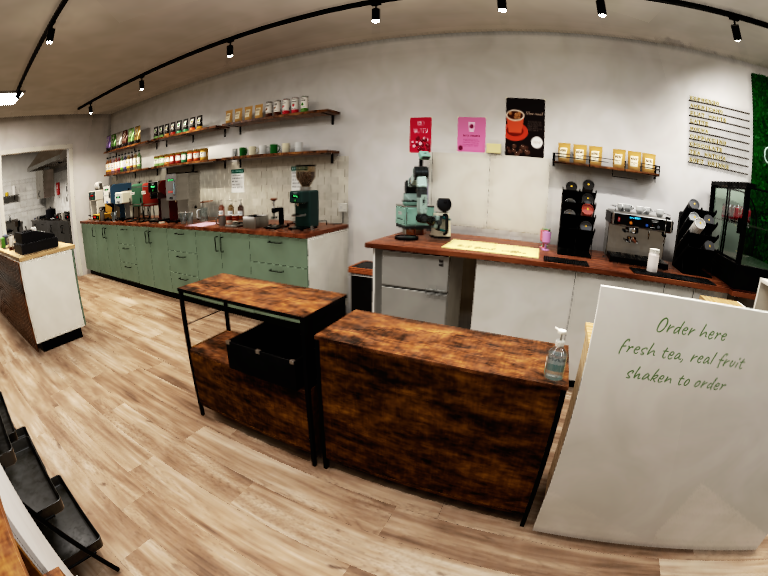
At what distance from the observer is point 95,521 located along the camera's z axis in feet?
3.98

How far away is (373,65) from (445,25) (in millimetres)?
794

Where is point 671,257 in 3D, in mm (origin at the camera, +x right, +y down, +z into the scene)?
(2291, -243, 2542)

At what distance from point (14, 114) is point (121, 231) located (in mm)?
2626

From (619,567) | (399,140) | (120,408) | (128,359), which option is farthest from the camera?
(399,140)

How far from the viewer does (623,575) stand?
1.06m

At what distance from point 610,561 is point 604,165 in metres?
2.66

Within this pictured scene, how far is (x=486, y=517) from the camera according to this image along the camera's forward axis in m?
1.49

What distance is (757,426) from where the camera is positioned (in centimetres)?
88.7

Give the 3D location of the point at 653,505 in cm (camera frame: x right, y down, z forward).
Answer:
(106.2, 85.7, 112.3)

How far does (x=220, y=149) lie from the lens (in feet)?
13.65

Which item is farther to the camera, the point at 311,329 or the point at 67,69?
the point at 67,69

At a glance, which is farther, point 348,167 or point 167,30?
point 348,167

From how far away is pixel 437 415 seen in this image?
4.757ft

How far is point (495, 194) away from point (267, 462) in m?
2.55

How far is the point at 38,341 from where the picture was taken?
8.442 feet

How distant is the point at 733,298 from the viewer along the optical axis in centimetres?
234.7

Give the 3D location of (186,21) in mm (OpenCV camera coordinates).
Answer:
(-1508, -2035, 2248)

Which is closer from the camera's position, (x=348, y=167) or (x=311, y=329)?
(x=311, y=329)

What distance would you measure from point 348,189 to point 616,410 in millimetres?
3030

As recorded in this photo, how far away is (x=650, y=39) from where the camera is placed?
82.94 inches

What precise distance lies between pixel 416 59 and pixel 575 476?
3245 millimetres

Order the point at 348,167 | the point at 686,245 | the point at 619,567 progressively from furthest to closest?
the point at 348,167, the point at 686,245, the point at 619,567
